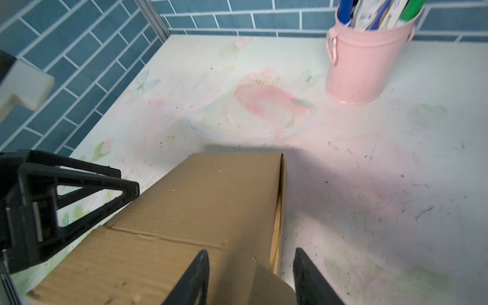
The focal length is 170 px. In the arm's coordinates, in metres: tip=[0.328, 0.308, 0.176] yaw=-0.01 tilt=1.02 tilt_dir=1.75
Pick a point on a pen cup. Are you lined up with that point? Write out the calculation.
Pen cup: pixel (363, 53)
Where the gripper would land if lowered straight down: (281, 262)
Error right in the picture ~ 0.141 m
Error up in the picture ~ 0.222 m
Picture right, in the arm's axes = (cos(yaw), sin(yaw)) = (cos(-0.01), sin(-0.01)) = (1.000, -0.010)
Picture up, in the arm's axes = (-sin(yaw), cos(yaw)) = (0.010, 1.000)
Move = error right * picture right + error up * picture up = 0.141 * (1.000, -0.010) + 0.222 * (0.010, 1.000) = (0.143, 0.221) m
New position = tip + move = (0.328, 0.308) + (0.143, 0.221) = (0.471, 0.529) m
Distance to move = sqrt(0.143**2 + 0.221**2) = 0.263 m
Lined up (within 0.02 m)? 0.263 >= 0.02, so no
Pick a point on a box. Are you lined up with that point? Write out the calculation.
Box: pixel (212, 207)
Where the gripper would land if lowered straight down: (281, 262)
Error right in the picture ~ -0.047 m
Error up in the picture ~ 0.042 m
Picture right, in the arm's axes = (cos(yaw), sin(yaw)) = (cos(-0.01), sin(-0.01)) = (1.000, -0.010)
Picture up, in the arm's axes = (-sin(yaw), cos(yaw)) = (0.010, 1.000)
Move = error right * picture right + error up * picture up = -0.047 * (1.000, -0.010) + 0.042 * (0.010, 1.000) = (-0.047, 0.042) m
New position = tip + move = (0.328, 0.308) + (-0.047, 0.042) = (0.281, 0.350) m
Distance to move = sqrt((-0.047)**2 + 0.042**2) = 0.063 m
Lined up (within 0.02 m)? 0.063 >= 0.02, so no
